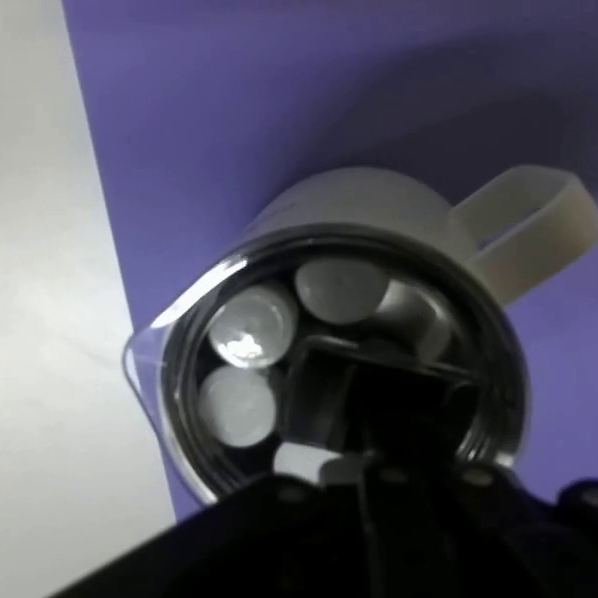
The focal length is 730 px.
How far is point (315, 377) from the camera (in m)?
0.168
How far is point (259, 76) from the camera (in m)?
0.238
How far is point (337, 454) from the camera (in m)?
0.170
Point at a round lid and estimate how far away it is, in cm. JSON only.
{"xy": [234, 396], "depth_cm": 18.2}
